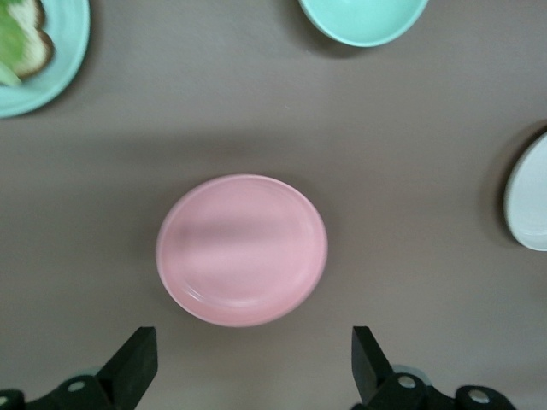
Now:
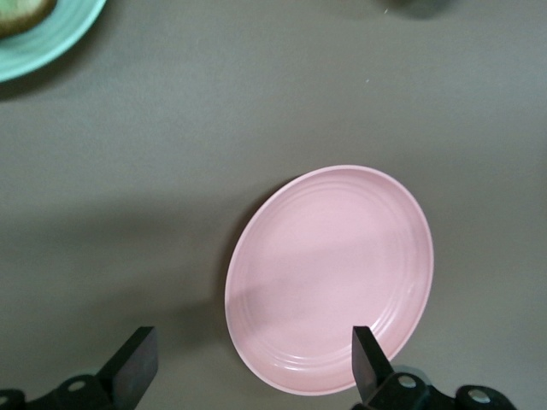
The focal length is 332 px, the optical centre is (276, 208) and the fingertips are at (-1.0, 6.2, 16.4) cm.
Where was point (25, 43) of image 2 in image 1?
[36, 84]
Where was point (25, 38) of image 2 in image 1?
[35, 79]
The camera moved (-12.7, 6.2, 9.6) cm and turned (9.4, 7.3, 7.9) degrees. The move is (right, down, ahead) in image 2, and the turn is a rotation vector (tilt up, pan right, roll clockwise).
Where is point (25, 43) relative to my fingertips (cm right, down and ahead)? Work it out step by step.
In image 1: (36, 84)
Lens distortion: small
With the camera's turn undone = (36, 84) rotated by (-9.4, -7.3, -7.9) degrees = (-36, 172)
Disparity in y = 172 - 43 = 129 px
Pixels from centre = 172 - 208 = -36 px
Depth = (focal length * move down - pixels from centre * move ahead) / disparity = (332 * 6.2 - (-36) * 9.6) / 129 = (2058.4 - (-345.6)) / 129 = 2404 / 129 = 18.6 cm
Right of the camera ~ -14.2 cm
Down from the camera ~ -9.3 cm
Offset = (right, down, depth) - fingertips = (-14.2, -9.3, 18.6) - (-1.0, 6.2, 16.4) = (-13.2, -15.5, 2.2) cm
Between the fingers? no
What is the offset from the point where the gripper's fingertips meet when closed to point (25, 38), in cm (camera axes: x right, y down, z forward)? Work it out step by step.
In image 1: (35, 79)
Lens distortion: small
With the camera's turn undone = (35, 79) rotated by (-9.4, -7.3, -7.9) degrees = (-37, 167)
Disparity in y = 167 - 38 = 129 px
Pixels from centre = 167 - 208 = -41 px
Depth = (focal length * move down - pixels from centre * move ahead) / disparity = (332 * 6.2 - (-41) * 9.6) / 129 = (2058.4 - (-393.6)) / 129 = 2452 / 129 = 19.0 cm
Right of the camera ~ -14.5 cm
Down from the camera ~ -9.9 cm
Offset = (right, down, depth) - fingertips = (-14.5, -9.9, 19.0) - (-1.0, 6.2, 16.4) = (-13.5, -16.1, 2.6) cm
Between the fingers? no
